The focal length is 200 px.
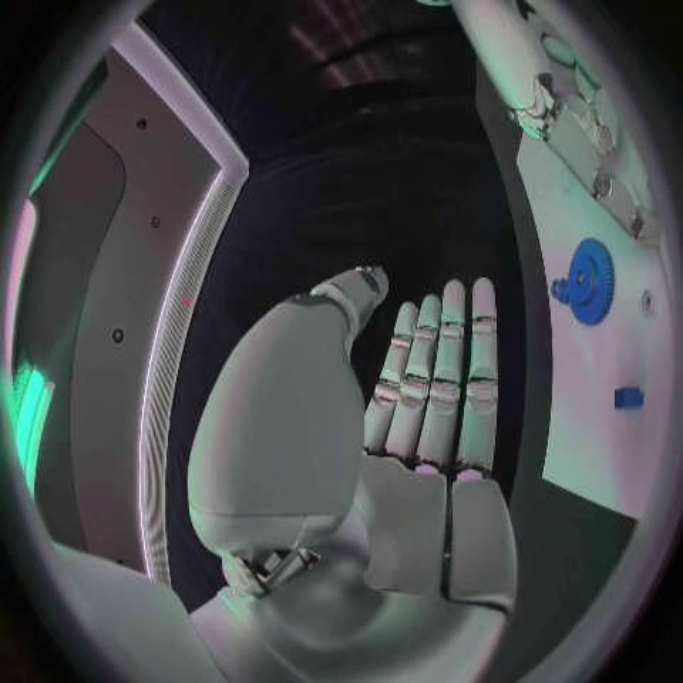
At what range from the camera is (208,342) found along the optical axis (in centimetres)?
90.3

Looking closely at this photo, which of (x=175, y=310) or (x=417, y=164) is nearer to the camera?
(x=417, y=164)

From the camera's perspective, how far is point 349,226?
0.71m

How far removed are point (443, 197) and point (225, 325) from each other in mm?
1078

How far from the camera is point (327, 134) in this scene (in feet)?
3.10

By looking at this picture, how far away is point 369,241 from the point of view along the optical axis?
0.66 metres

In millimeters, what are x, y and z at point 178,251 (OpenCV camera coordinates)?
(-1171, -511, 993)

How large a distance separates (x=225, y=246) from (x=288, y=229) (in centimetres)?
55.9

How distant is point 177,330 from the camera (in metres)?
0.99

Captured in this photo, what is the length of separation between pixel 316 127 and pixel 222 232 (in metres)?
0.89

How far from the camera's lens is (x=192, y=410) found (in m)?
0.85

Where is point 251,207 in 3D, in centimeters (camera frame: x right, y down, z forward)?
(-61.4, -70.3, 105.3)

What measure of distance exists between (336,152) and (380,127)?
0.27 metres

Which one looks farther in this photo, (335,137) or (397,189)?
(335,137)

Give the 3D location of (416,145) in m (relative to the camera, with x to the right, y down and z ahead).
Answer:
(0.330, -0.733, 0.687)

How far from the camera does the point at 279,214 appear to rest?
90.4 centimetres

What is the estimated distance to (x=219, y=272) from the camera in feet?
3.32

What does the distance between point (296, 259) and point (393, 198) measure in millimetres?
443

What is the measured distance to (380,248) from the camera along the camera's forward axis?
25.13 inches

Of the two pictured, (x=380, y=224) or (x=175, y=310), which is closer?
(x=380, y=224)

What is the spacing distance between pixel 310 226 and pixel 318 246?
0.11 metres
